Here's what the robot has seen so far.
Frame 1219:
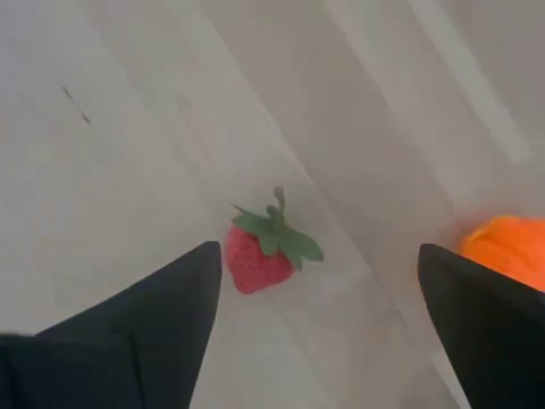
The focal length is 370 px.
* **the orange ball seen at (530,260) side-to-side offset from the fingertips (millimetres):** right 82
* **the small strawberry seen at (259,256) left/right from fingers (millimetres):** left 23
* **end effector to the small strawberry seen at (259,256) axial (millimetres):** 42
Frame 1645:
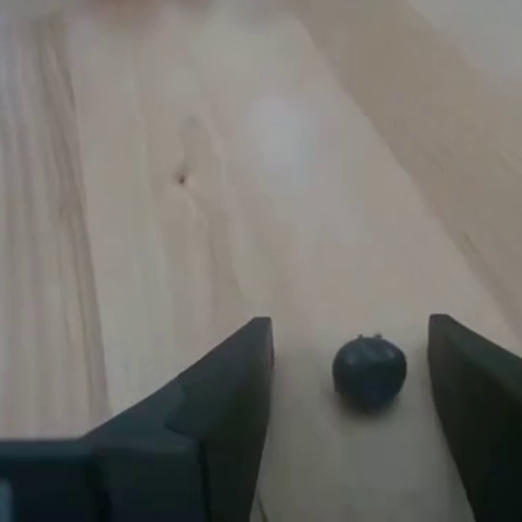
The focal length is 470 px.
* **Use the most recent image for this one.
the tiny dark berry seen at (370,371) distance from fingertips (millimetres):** 22
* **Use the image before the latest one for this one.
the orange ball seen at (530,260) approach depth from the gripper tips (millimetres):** 28
